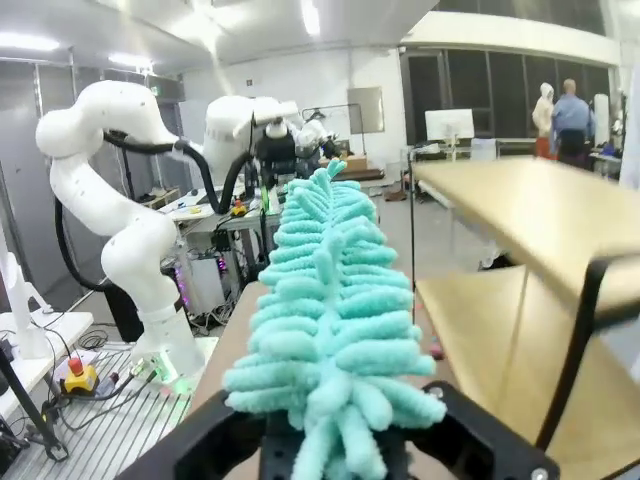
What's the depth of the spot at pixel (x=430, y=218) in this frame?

4.26 metres

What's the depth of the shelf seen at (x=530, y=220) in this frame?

0.22 metres

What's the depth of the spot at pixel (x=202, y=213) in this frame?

2.15 metres

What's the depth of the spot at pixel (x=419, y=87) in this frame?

4.94 metres

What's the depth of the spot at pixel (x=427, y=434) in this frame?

0.09 metres

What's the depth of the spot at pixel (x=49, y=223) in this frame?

2.96 metres

